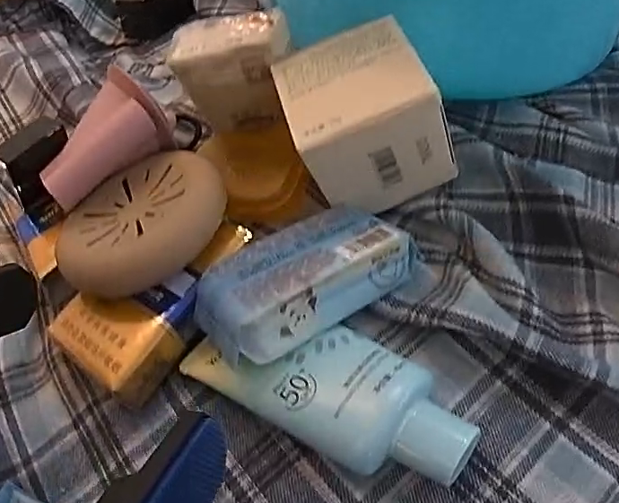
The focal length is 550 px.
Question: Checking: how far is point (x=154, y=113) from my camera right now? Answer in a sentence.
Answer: Point (x=154, y=113) sits about 0.237 metres away.

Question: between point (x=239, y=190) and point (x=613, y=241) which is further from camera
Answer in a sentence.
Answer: Point (x=239, y=190), it's more distant.

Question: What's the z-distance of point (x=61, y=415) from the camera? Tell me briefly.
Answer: Roughly 0.210 metres.

